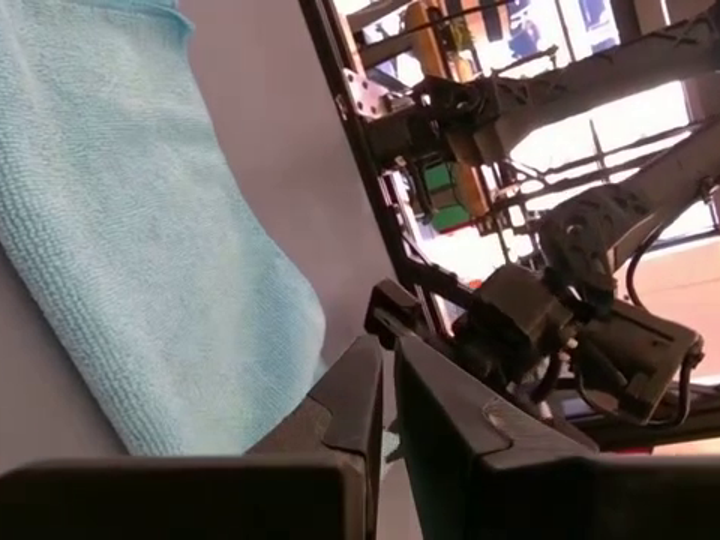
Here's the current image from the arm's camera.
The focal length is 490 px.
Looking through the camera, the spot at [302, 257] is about 38.0 centimetres away.
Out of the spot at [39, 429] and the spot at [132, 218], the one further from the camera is the spot at [132, 218].
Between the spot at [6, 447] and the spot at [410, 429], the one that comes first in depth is the spot at [410, 429].
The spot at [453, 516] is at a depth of 6.7 centimetres.
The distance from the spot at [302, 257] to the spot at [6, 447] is 25.0 centimetres.
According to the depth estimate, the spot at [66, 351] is 17.9 centimetres from the camera.
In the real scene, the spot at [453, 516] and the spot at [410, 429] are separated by 2.2 centimetres, point to point.
